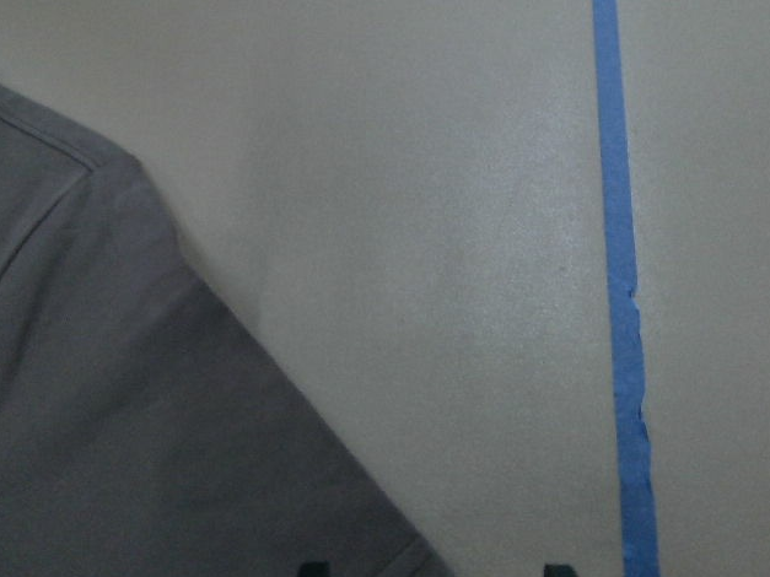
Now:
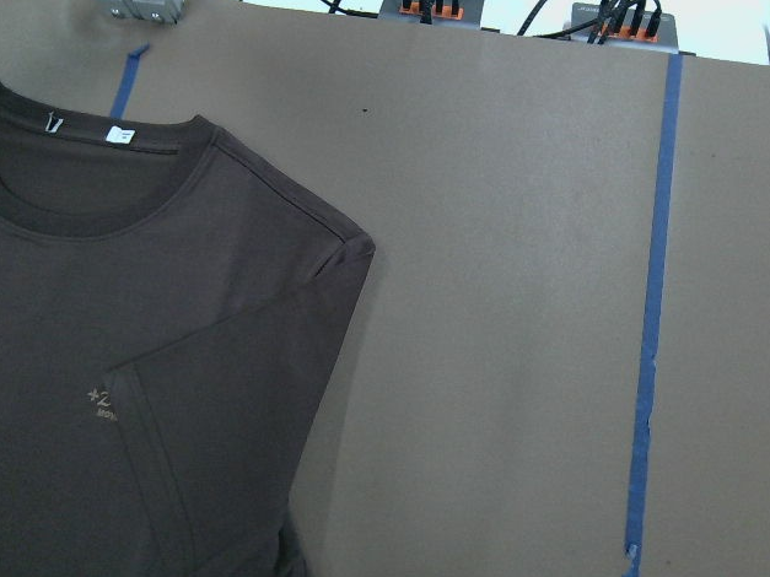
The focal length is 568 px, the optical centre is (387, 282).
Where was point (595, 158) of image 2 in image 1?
[493, 12]
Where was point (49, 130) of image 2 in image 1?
out of view
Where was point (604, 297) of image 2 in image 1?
[532, 207]
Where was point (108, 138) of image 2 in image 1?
out of view
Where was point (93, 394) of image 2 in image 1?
out of view
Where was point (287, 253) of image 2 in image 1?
[6, 204]
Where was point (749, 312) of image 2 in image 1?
out of view
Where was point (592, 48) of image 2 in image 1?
out of view
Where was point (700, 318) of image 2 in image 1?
[705, 220]
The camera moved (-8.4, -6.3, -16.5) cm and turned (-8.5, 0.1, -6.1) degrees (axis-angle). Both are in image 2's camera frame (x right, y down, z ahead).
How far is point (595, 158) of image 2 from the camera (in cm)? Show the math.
Match in image 1: (493, 12)
Lens distortion: small
Without the rotation = (493, 12) rotated by (8.5, -0.1, 6.1) degrees = (536, -85)
Parallax in y = -85 - 158 = -243 px
Pixels from centre = -85 - 282 = -367 px
Depth = (focal length × move down - pixels from centre × move ahead) / parallax = (568 × (-6.3) - (-367) × (-16.5)) / (-243) = (-3578.4 - 6055.5) / (-243) = -9633.9 / (-243) = 39.6 cm
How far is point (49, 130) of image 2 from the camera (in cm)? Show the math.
Match in image 1: out of view, so can't triangulate
Depth by eye ≈ 42.4 cm
